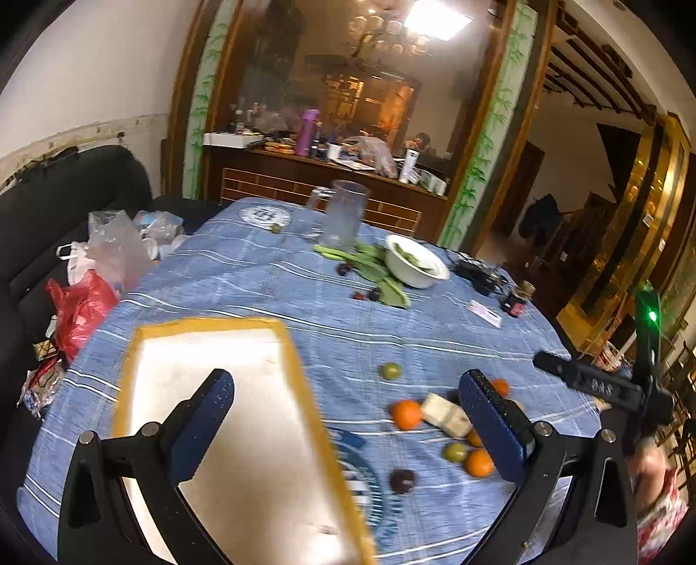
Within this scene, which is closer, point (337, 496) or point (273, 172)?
point (337, 496)

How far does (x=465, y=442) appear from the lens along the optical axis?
26.9cm

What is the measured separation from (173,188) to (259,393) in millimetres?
1488

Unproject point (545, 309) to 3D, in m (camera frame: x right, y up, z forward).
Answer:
(2.114, -0.177, 2.271)

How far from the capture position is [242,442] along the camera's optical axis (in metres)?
0.214

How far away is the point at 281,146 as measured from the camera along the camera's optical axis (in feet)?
3.451

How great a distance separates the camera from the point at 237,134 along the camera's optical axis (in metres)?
1.005

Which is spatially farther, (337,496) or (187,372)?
(187,372)

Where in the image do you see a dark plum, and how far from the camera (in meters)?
(401, 480), 0.208 meters

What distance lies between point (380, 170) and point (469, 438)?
109.6 cm

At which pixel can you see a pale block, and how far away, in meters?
(446, 415), 0.271 meters

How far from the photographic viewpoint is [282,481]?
0.634ft

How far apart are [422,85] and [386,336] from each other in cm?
126.1

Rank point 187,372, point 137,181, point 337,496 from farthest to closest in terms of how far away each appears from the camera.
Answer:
point 137,181 > point 187,372 > point 337,496

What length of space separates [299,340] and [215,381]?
10.09 inches

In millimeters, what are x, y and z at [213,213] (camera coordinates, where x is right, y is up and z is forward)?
(-587, 350, 1038)

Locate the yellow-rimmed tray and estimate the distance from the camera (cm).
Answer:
(305, 391), 24.3 cm

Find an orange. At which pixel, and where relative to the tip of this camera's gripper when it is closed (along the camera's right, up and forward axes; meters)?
(407,414), offset (0.065, -0.096, 0.132)

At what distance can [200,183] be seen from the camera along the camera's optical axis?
45.34 inches

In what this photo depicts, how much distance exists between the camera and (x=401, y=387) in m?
0.326

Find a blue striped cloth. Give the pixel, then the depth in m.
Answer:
[261, 283], 0.409 m

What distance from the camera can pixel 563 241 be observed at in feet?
8.487
